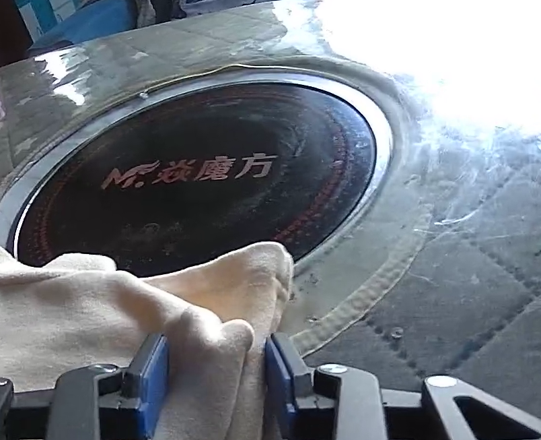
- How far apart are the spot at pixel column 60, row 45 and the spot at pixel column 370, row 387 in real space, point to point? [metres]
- 1.557 m
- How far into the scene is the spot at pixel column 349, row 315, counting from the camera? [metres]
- 0.187 m
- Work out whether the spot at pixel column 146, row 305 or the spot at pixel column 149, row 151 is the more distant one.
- the spot at pixel column 149, row 151
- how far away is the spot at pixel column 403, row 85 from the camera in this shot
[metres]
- 0.327 m
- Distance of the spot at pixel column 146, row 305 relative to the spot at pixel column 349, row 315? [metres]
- 0.076 m
